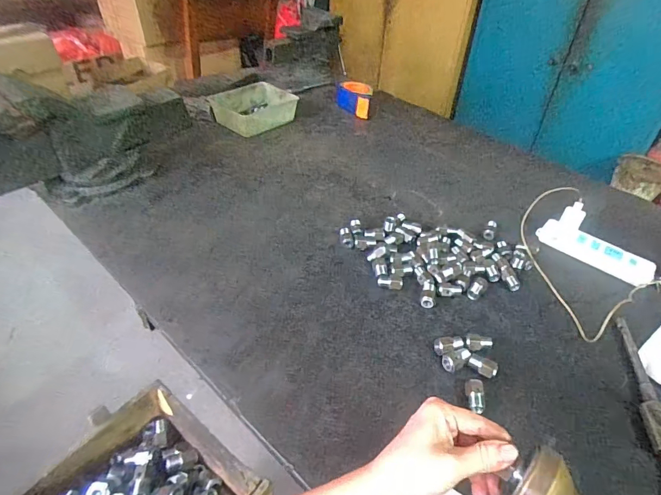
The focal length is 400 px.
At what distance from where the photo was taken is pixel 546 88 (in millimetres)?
2264

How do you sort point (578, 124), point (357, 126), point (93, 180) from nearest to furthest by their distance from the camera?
1. point (93, 180)
2. point (357, 126)
3. point (578, 124)

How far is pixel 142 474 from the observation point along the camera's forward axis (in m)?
0.559

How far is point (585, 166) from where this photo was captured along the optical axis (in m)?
2.367

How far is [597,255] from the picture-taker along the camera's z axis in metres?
0.742

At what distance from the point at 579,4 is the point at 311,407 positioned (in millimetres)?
2335

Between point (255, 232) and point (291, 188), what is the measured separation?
0.154m

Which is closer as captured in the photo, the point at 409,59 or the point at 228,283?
the point at 228,283

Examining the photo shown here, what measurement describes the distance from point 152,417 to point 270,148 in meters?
0.653

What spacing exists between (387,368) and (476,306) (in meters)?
0.205

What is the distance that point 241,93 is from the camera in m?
1.156

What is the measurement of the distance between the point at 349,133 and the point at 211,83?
487 millimetres

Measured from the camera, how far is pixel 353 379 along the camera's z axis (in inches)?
21.99

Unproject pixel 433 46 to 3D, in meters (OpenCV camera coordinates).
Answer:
(0.648, -1.255, 2.476)

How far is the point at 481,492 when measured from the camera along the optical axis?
32.8 centimetres

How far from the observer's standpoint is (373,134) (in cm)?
113.5

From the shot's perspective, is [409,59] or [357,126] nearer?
[357,126]

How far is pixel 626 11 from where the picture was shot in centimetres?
177.1

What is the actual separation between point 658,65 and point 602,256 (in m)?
1.775

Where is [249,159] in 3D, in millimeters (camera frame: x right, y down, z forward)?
(-189, -208, 980)

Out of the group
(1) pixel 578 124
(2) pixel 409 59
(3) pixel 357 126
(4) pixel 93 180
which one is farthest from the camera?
(2) pixel 409 59

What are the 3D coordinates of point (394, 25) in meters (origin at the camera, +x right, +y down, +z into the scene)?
(0.409, -1.404, 2.523)
